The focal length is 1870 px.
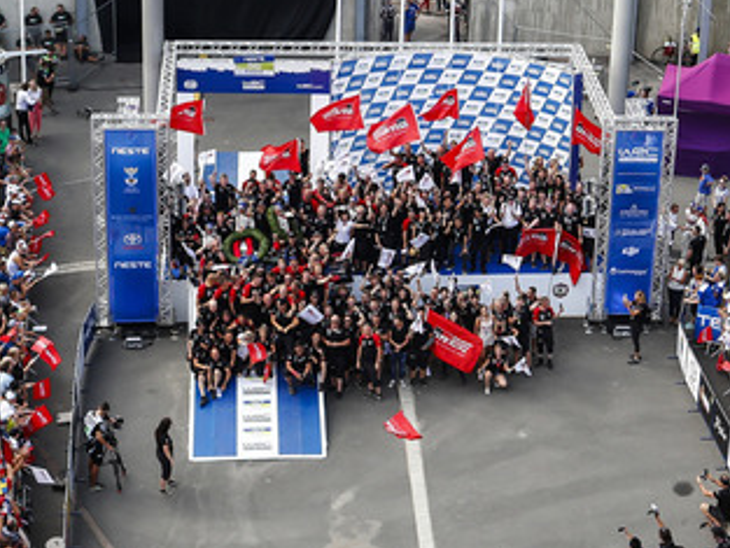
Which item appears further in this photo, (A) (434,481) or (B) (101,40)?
(B) (101,40)

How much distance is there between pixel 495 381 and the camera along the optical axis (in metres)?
32.2

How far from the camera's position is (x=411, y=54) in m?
37.2

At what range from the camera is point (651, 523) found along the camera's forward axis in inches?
1105

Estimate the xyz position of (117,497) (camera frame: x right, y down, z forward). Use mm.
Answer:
(-3716, 3376, 28608)

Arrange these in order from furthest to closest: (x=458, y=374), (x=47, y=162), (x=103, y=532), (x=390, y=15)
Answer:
1. (x=390, y=15)
2. (x=47, y=162)
3. (x=458, y=374)
4. (x=103, y=532)

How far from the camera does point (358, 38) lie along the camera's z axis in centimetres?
4767

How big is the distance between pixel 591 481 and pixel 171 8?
22.7 m

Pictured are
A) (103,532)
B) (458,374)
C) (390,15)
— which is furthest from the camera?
(390,15)

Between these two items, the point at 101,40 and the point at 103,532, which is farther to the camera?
the point at 101,40

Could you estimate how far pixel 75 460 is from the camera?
94.7 ft

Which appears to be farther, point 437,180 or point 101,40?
point 101,40

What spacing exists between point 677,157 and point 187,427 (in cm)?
1571

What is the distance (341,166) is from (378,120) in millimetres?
1161

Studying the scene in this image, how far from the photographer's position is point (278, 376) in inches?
1248

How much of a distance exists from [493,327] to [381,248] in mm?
2862

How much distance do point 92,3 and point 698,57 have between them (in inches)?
601

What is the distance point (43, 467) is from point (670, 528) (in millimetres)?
9465

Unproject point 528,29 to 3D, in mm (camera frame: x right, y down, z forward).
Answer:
(4316, -6480, 49130)

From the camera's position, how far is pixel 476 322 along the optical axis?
32125 mm

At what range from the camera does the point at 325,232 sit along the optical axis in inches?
1336

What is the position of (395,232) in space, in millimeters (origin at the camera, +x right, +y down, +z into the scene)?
(560, -769, 34222)

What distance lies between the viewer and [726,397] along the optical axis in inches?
1188
